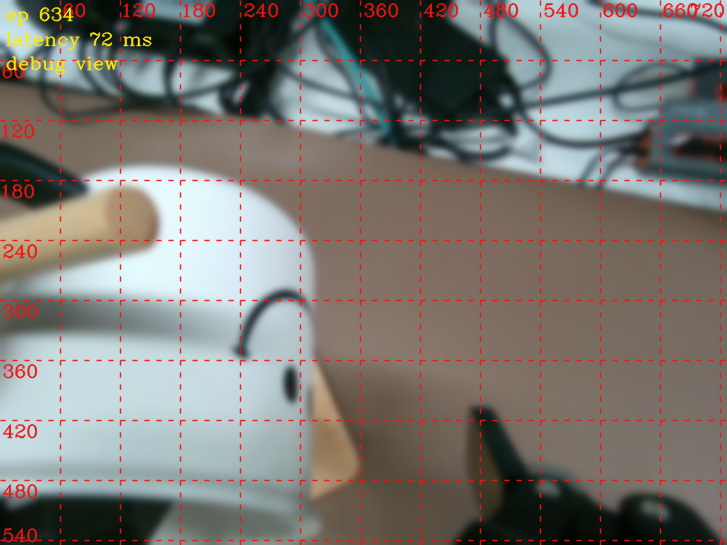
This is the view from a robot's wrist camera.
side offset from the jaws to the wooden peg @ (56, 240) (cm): left: 3.2
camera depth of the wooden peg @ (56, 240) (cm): 6.9
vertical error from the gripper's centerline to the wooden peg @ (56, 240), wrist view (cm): up: 7.2
